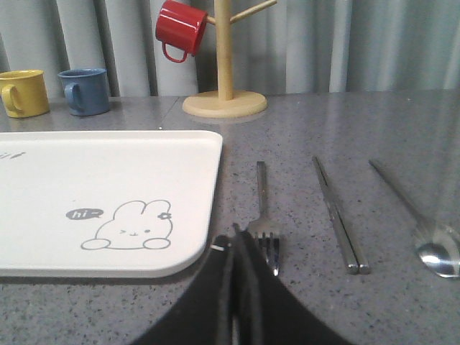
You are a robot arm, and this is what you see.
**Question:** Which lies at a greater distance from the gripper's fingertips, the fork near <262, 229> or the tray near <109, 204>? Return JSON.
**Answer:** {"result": "tray"}

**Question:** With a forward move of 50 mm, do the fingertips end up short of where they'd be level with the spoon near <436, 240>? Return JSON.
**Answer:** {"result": true}

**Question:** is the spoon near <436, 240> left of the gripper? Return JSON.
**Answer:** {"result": false}

